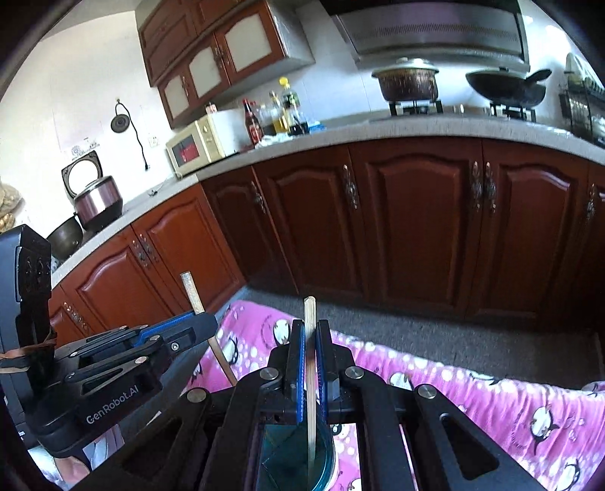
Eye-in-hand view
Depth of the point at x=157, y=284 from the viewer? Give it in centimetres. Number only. 93.5
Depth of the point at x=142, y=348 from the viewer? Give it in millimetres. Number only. 103
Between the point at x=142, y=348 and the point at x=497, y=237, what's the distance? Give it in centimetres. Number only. 81.8
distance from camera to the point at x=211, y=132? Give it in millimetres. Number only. 1051
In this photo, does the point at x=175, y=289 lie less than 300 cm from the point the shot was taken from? Yes
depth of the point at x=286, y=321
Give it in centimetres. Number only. 35.3
